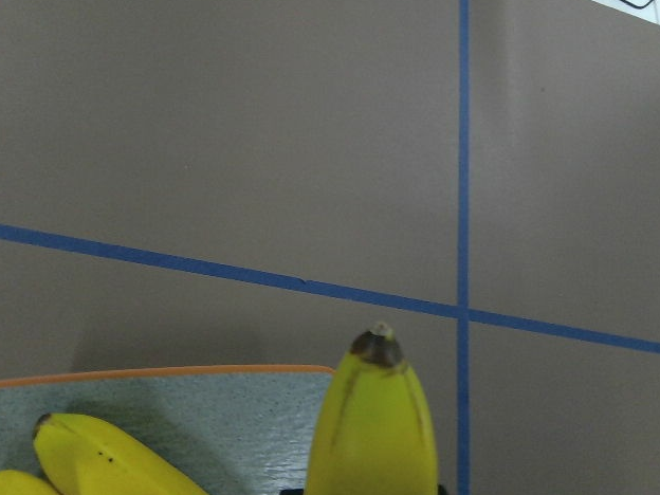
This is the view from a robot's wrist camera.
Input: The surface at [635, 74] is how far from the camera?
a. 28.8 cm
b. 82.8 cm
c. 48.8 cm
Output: c
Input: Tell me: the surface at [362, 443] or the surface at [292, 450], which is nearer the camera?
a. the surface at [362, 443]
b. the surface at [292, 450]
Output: a
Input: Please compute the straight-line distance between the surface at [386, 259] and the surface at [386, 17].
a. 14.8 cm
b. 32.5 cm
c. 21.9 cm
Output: c
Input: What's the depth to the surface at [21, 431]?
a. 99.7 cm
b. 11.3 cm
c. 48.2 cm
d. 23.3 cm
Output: d
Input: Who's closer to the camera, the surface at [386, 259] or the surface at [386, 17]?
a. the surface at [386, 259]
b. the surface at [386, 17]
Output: a
